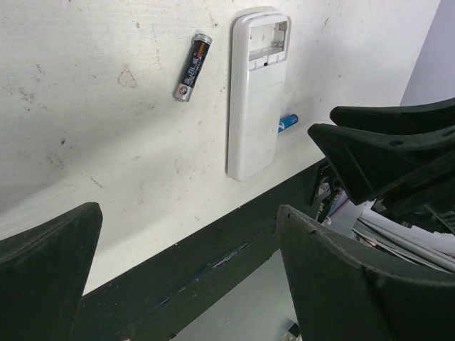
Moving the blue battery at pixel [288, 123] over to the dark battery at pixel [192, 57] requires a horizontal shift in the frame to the left.
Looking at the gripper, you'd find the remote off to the right in this shot.
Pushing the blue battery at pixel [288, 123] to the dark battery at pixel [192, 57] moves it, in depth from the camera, closer
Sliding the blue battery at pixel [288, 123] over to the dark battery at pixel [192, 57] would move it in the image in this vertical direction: up.
